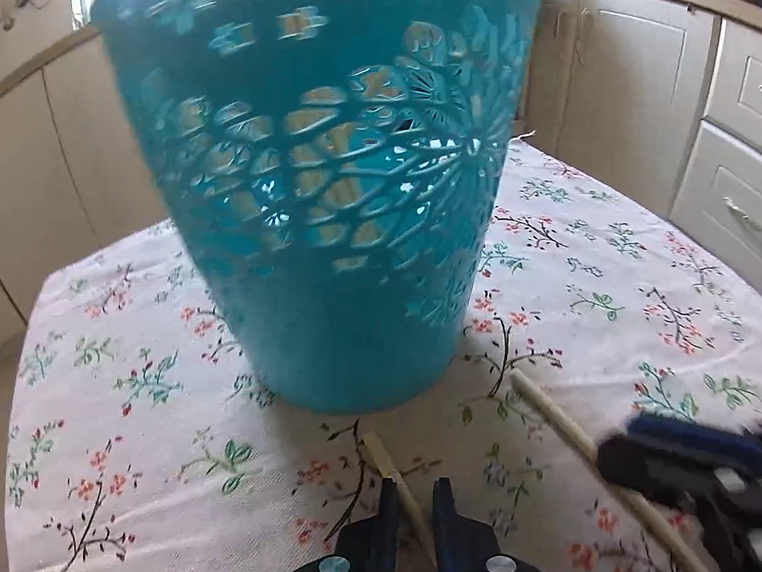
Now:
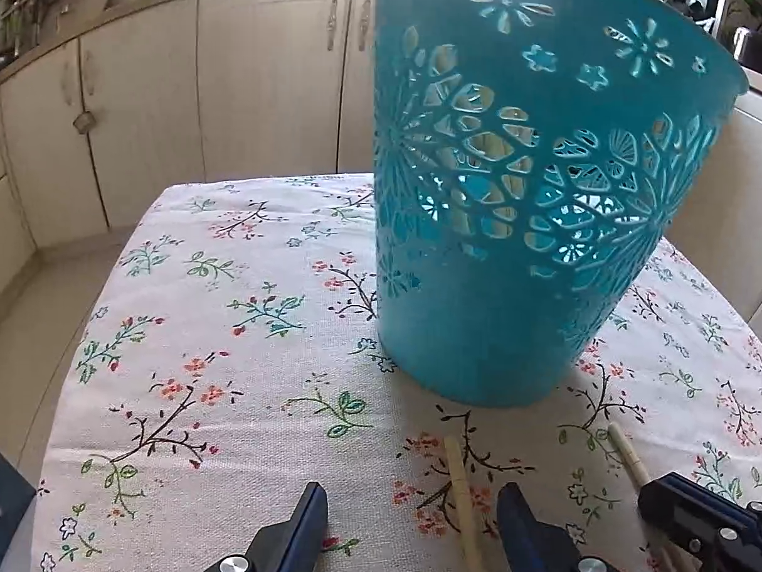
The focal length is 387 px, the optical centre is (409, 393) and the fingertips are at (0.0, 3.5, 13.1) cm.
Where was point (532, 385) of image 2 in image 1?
[411, 372]
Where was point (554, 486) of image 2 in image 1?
[468, 474]
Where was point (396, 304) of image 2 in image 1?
[243, 339]
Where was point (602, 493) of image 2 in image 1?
[526, 463]
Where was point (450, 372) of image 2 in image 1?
[319, 389]
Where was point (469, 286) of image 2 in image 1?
[286, 305]
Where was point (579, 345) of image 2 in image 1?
[447, 314]
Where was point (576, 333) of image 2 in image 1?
[434, 305]
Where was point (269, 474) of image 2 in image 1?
[181, 548]
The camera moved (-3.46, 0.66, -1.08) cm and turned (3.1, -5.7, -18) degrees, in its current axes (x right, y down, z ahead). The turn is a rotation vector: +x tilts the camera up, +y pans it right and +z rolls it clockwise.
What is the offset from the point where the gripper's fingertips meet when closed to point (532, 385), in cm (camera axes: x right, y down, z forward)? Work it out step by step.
Match in image 1: (411, 372)
Lens distortion: small
Without the rotation = (411, 372) rotated by (-3.1, 5.7, 18) degrees = (452, 400)
Parallax in x = 452 − 532 = -80 px
Pixels from centre = 452 − 409 = 43 px
Depth = (focal length × move right − pixels from centre × move ahead) ÷ parallax = (387 × (-3.46) − 43 × (-1.08)) ÷ (-80) = (-1339.02 − (-46.44)) ÷ (-80) = -1292.58 ÷ (-80) = 16.2 cm
Right of the camera ≈ 5.3 cm
Down from the camera ≈ -0.4 cm
Offset = (right, down, depth) − fingertips = (5.3, -0.4, 16.2) − (0.0, 3.5, 13.1) = (5.3, -3.9, 3.1) cm
Is that point where the fingertips would close? no
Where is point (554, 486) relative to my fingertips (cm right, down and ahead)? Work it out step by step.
Match in image 1: (468, 474)
Lens distortion: too large to triangulate
Depth ≈ 14.3 cm
Right of the camera ≈ 5.8 cm
Down from the camera ≈ 3.7 cm
Offset = (right, down, depth) − fingertips = (5.8, 3.7, 14.3) − (0.0, 3.5, 13.1) = (5.8, 0.2, 1.2) cm
Is that point where the fingertips would close? no
